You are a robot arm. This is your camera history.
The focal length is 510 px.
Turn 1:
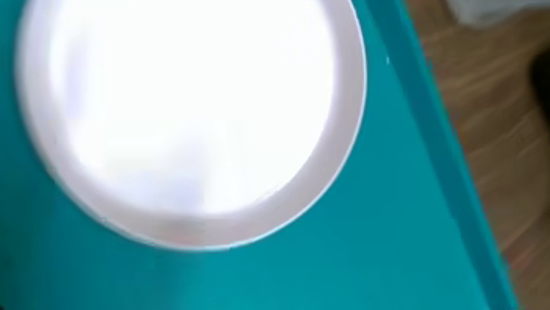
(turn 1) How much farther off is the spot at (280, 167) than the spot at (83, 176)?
0.044 meters
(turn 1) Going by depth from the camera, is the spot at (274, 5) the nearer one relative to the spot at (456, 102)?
Yes
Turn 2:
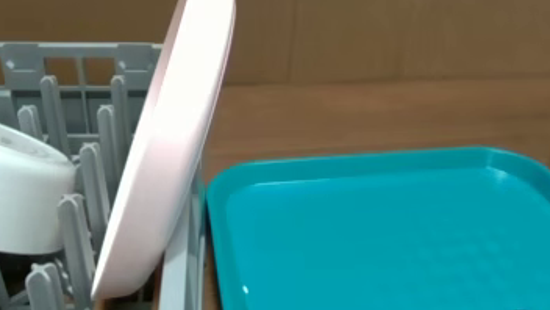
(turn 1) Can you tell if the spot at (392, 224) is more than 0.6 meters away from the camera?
No
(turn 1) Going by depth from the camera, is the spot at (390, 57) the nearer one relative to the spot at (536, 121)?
Yes
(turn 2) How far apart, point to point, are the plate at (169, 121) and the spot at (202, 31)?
0.039 meters
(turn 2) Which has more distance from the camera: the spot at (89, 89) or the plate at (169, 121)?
The spot at (89, 89)
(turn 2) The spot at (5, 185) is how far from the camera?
0.248 meters
